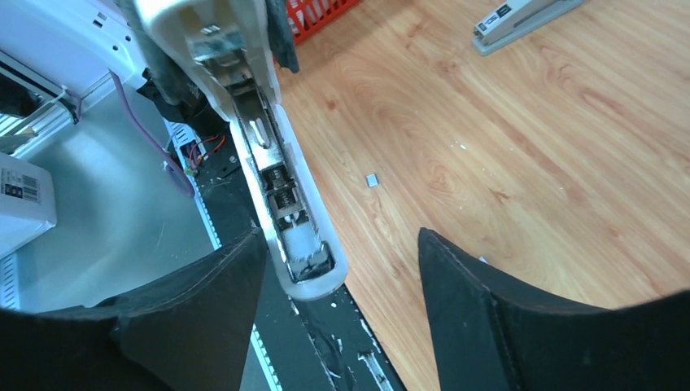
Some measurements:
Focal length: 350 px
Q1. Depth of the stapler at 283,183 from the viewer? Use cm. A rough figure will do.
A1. 14

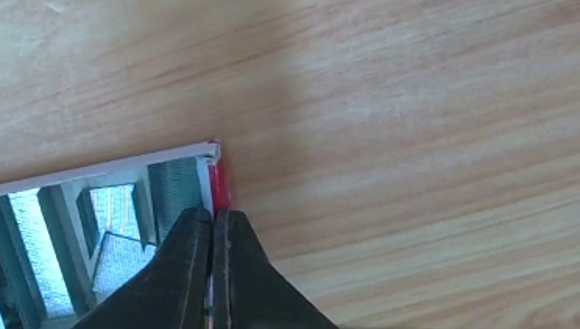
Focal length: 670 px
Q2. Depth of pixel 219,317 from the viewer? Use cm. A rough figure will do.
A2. 9

